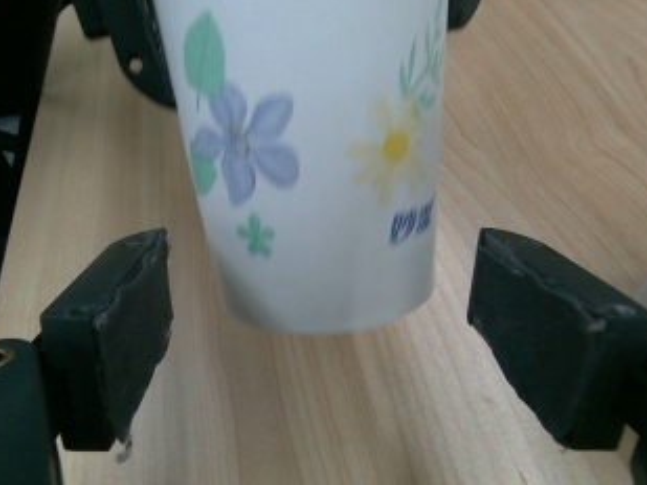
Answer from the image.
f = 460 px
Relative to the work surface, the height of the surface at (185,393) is 0.0 centimetres.
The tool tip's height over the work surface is 7.9 centimetres.
